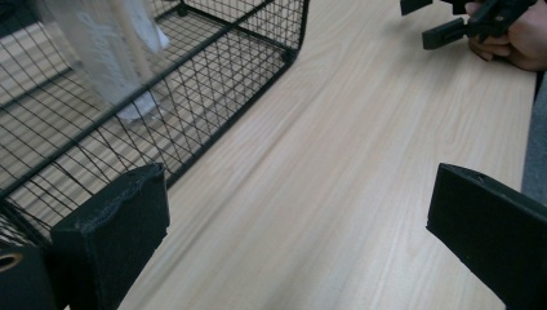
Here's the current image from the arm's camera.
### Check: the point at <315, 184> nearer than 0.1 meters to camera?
no

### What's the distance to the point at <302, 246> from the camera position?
The depth is 0.225 meters.

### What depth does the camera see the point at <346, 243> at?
Around 0.227 meters.

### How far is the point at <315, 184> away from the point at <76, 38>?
I get 0.214 meters.

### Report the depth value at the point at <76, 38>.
Approximately 0.189 meters.

